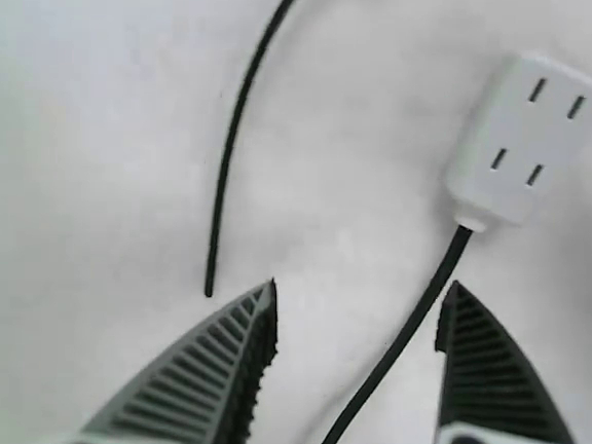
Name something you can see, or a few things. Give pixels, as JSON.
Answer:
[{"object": "socket", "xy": [520, 137]}]

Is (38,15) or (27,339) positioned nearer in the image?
(38,15)

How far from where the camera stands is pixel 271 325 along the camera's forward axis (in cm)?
12.2

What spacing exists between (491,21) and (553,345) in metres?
0.120

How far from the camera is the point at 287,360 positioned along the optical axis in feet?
0.612

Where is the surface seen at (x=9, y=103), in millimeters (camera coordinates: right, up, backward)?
(-94, 39, -152)

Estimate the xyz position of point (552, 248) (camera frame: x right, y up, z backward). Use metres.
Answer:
(0.088, -0.009, -0.162)

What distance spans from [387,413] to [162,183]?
0.418 feet

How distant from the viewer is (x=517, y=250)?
16.3 cm

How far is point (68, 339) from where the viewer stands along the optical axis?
0.191m

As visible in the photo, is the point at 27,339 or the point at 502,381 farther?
the point at 27,339

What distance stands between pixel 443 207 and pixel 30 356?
175 mm

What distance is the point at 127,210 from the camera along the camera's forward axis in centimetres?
16.6

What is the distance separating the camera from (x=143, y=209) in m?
0.165

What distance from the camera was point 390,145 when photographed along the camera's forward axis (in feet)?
0.493

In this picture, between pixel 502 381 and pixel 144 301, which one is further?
pixel 144 301

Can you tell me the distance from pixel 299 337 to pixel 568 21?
13.7 cm

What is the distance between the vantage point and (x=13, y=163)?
161 mm
